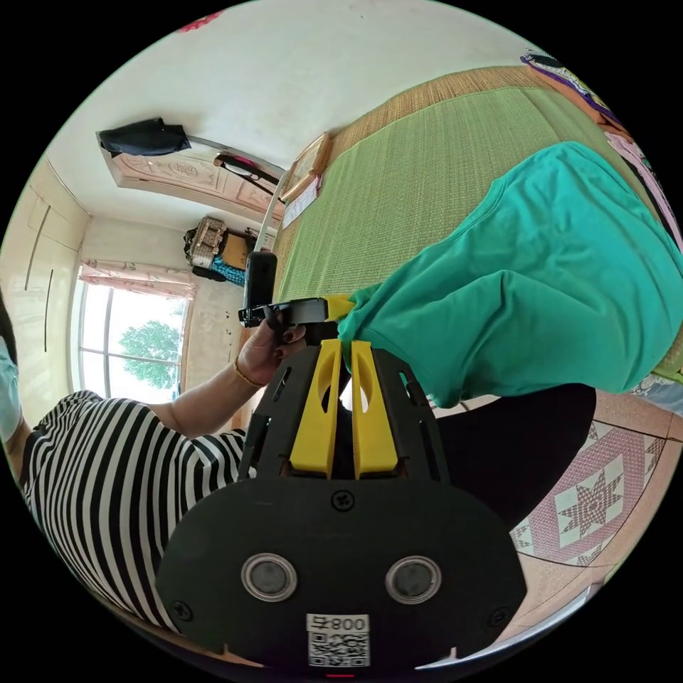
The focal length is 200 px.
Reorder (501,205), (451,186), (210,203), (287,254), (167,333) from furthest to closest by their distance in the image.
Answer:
(167,333), (210,203), (287,254), (451,186), (501,205)

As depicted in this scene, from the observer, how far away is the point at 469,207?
0.30 m

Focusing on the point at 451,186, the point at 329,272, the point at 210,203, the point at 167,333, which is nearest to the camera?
the point at 451,186

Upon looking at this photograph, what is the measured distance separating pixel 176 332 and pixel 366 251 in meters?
3.81

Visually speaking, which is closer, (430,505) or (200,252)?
(430,505)

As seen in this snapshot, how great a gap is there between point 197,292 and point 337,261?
3.41 meters

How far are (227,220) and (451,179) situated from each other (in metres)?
2.87

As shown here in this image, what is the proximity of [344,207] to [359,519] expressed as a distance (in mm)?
798

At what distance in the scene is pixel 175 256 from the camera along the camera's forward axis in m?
2.42

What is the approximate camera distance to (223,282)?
3048 mm

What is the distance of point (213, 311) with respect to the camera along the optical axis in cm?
306.5

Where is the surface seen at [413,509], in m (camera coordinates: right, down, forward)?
(0.019, 0.044, 0.042)

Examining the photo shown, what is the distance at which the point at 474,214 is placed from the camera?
10.67 inches

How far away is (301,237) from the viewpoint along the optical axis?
85.7 centimetres

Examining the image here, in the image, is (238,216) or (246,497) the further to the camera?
(238,216)

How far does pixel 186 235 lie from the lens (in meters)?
2.13

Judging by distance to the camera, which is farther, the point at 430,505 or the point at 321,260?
the point at 321,260

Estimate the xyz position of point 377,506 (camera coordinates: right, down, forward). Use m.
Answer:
(0.009, 0.043, 0.043)

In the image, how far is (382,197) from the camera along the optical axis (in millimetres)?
489

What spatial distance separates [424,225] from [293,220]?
875 mm

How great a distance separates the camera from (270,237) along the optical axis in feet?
8.07

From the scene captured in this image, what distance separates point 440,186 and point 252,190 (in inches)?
83.24

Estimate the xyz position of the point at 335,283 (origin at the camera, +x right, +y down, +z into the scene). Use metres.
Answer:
(-0.029, -0.191, 0.590)
